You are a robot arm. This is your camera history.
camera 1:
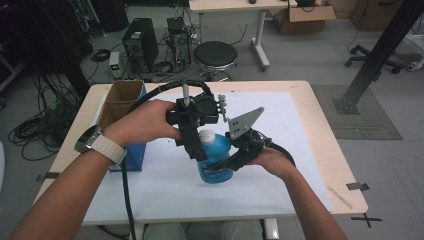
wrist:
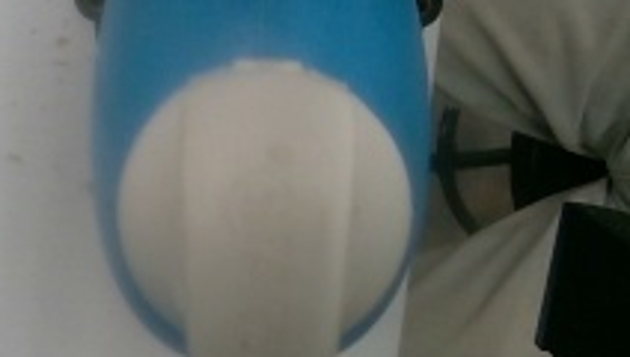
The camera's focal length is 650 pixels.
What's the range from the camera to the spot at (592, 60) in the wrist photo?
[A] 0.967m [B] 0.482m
B
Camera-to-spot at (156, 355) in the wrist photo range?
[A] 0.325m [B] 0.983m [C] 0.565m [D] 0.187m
A
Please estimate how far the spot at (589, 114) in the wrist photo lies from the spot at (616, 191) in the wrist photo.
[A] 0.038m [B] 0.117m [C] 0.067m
C
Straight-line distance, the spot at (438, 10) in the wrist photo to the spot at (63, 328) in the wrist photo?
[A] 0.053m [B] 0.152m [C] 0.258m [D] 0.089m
C
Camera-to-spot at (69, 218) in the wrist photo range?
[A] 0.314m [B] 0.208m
A
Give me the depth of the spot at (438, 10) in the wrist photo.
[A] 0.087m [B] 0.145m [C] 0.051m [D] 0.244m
B
